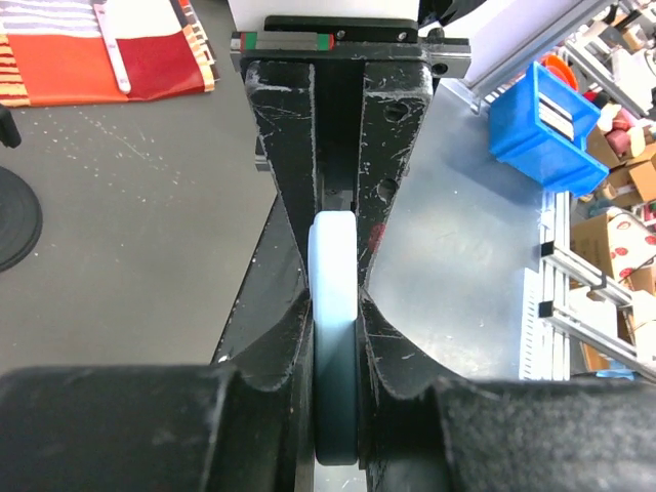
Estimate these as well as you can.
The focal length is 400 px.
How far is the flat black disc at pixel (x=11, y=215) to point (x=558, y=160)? Approx. 32.6 inches
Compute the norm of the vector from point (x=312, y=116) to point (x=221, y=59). Approx. 18.8 inches
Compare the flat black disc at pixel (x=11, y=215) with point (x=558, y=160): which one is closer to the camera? The flat black disc at pixel (x=11, y=215)
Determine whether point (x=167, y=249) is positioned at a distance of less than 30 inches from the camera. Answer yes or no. Yes
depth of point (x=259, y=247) Approx. 19.2 inches
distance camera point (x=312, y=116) Approx. 5.1 inches
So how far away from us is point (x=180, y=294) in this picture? Approx. 16.8 inches
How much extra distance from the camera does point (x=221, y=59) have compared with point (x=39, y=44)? Approx. 4.4 inches
